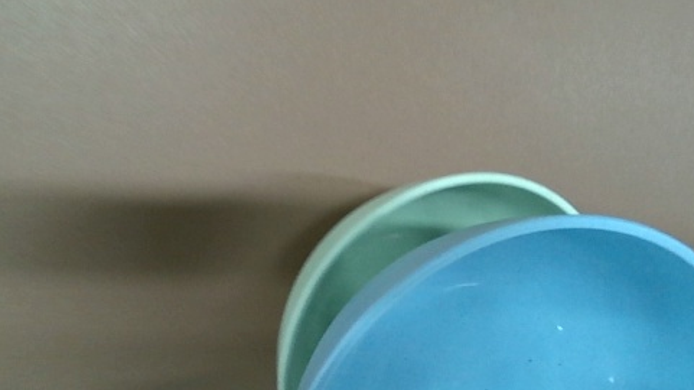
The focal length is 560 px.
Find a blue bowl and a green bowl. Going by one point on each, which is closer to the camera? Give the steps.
Blue bowl: pixel (554, 386), depth ≈ 16.1 cm
Green bowl: pixel (359, 250), depth ≈ 21.4 cm
Depths: 16.1 < 21.4
Answer: blue bowl
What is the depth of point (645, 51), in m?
0.267
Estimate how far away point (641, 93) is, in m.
0.272
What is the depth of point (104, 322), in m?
0.213
